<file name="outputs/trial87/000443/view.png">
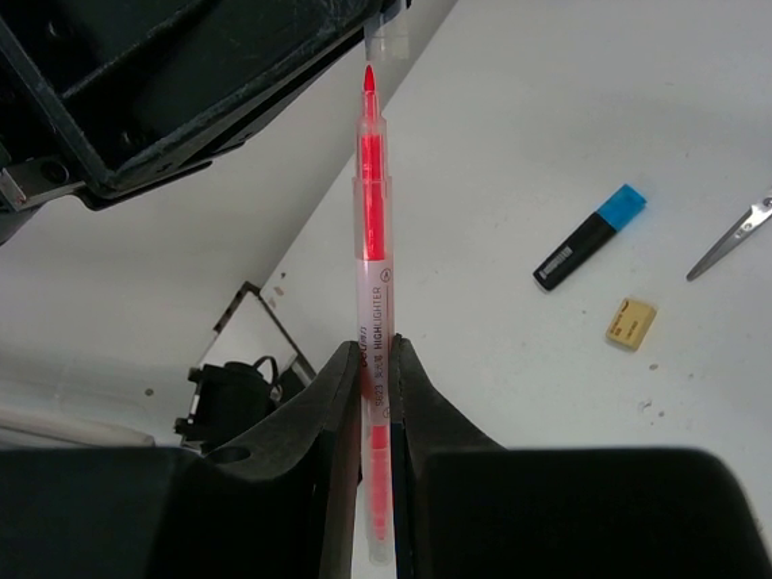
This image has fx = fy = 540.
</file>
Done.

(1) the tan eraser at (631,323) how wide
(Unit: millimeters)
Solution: Around 24 mm, I'd say.
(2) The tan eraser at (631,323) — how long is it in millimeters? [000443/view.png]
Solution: I'd say 37 mm.
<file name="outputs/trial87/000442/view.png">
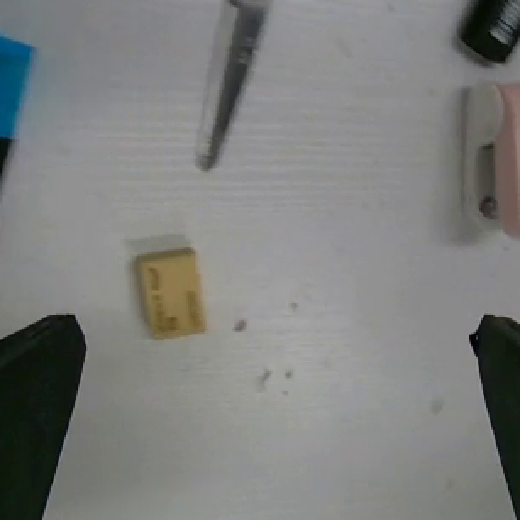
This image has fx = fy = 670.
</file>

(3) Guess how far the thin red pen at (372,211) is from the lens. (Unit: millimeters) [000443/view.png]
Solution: The thin red pen at (372,211) sits about 121 mm away.
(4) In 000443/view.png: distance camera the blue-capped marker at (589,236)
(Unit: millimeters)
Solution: 430 mm from the camera.
